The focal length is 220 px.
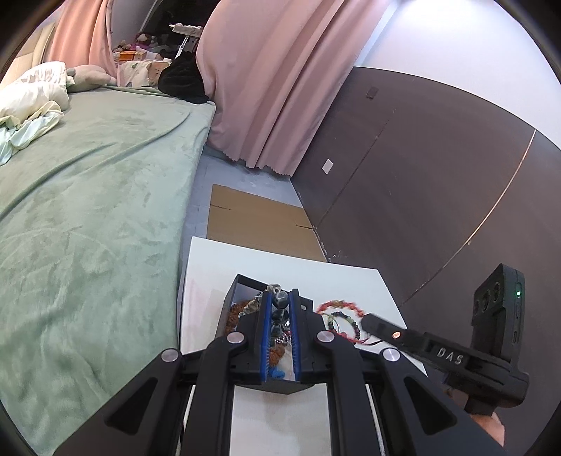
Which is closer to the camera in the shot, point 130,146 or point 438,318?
point 130,146

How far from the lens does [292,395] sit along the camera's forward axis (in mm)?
219

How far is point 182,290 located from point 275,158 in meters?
1.584

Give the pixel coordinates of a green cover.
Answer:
(88,210)

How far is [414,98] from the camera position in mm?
779

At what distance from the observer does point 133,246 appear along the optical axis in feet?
0.878

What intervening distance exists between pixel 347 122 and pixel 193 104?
101.5 centimetres

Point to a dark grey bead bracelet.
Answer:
[279, 313]

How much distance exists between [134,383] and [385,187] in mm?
1109

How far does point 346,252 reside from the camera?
3.717 feet

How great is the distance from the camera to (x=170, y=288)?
10.43 inches

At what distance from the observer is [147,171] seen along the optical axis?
412mm

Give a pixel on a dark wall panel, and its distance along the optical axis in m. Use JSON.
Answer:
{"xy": [421, 168], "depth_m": 0.765}

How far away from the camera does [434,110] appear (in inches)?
26.70

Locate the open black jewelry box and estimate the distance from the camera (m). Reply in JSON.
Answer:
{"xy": [245, 288], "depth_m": 0.264}

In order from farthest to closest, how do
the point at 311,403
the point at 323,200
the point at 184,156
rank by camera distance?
the point at 323,200, the point at 184,156, the point at 311,403

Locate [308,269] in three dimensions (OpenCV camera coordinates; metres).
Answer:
(0.054, 0.056, 0.414)

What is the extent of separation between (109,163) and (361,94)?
150.0 centimetres

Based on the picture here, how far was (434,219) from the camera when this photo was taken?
27.09 inches

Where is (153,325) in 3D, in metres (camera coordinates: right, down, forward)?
(-0.152, 0.103, 0.212)

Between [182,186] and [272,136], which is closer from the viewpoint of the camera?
[182,186]
